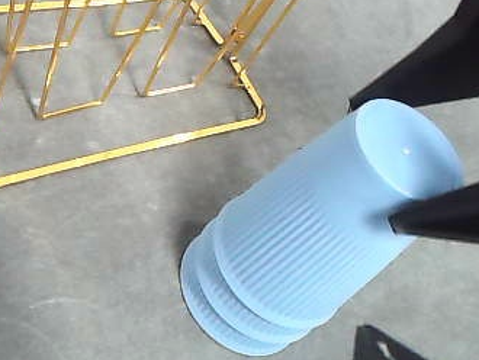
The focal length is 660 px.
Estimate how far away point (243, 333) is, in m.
0.355
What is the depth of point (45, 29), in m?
0.453
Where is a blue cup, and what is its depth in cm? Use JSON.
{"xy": [288, 251], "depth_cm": 30.9}
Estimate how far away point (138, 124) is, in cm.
44.1
